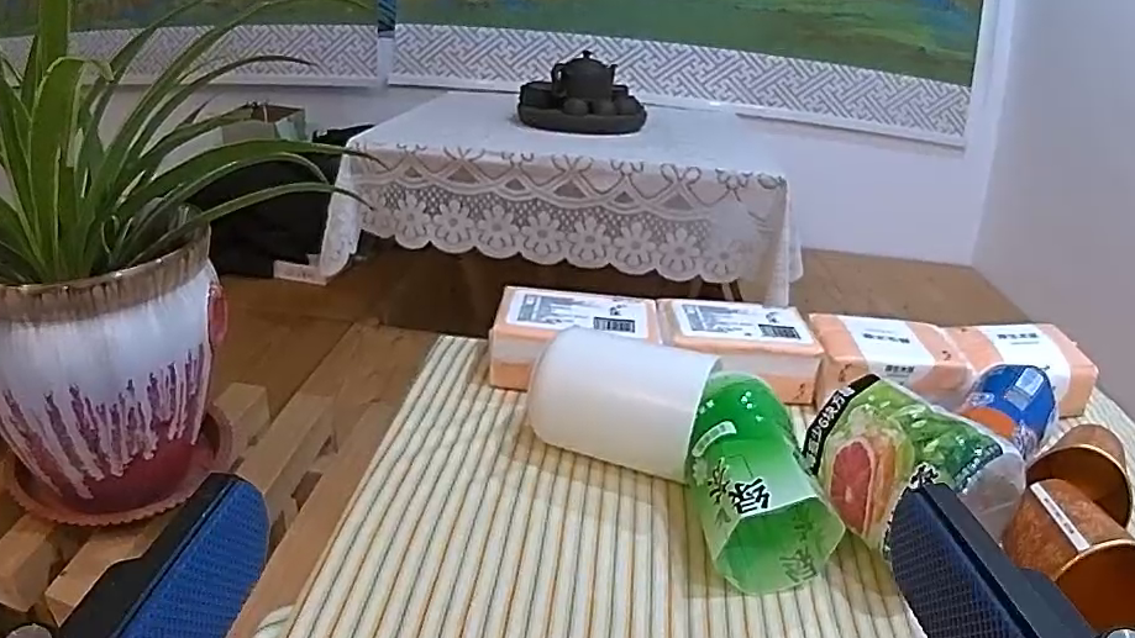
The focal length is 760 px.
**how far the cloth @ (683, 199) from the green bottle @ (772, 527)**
~889 mm.

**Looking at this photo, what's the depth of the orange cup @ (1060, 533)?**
~293 mm.

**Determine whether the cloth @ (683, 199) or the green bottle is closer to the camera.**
The green bottle.

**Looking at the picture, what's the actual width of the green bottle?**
~56 mm.

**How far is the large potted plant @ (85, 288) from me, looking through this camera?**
~296 mm.

